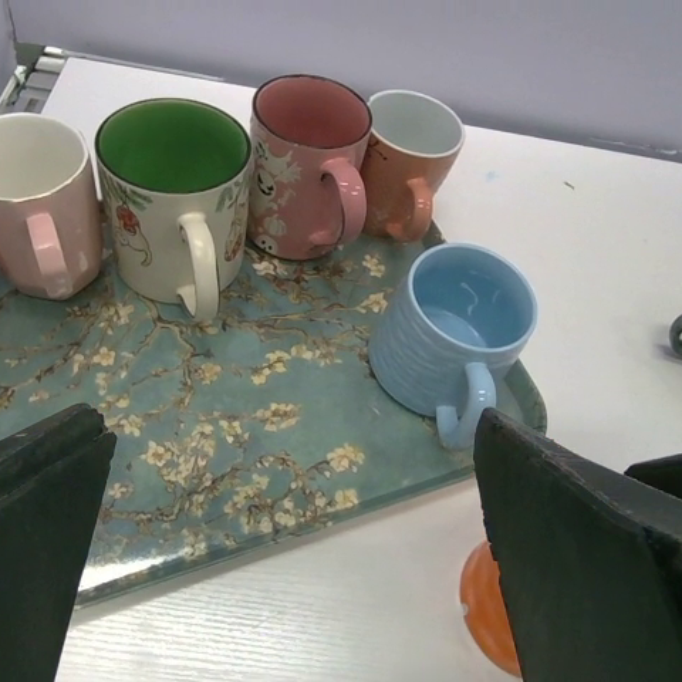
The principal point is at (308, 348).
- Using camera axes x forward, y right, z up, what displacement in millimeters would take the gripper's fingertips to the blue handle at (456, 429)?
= (258, 103, -37)
